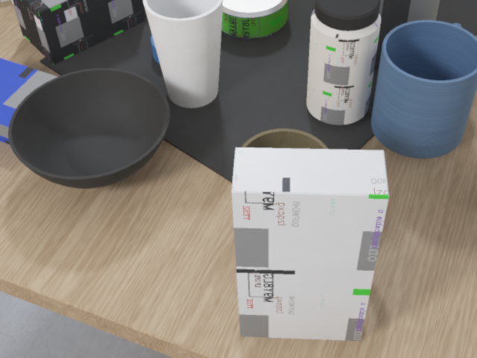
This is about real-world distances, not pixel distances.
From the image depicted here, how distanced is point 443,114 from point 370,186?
0.757ft

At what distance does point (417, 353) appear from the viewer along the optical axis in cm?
51.5

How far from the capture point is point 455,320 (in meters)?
0.533

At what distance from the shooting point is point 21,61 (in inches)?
29.95

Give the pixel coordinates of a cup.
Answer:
[188,47]

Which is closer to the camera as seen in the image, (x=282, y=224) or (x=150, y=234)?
(x=282, y=224)

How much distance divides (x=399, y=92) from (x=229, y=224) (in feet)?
0.607

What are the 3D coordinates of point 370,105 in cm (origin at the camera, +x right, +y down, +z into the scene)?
(13.0, -7.3, 69.2)

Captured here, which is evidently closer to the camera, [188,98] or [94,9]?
[188,98]

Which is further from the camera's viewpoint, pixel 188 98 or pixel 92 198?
pixel 188 98

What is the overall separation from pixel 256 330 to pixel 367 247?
5.07 inches

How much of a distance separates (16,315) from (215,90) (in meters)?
0.934

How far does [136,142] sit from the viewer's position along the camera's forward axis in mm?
661

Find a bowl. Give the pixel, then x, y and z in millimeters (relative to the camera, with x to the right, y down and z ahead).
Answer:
[89,127], at (-144, -50, 677)

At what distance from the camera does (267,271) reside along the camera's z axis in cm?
46.2

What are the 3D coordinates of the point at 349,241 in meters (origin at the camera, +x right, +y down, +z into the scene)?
(0.069, 0.038, 0.432)

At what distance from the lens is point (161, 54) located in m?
0.654

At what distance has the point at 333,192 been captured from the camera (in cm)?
40.1

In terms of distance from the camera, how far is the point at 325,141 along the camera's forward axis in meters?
0.661
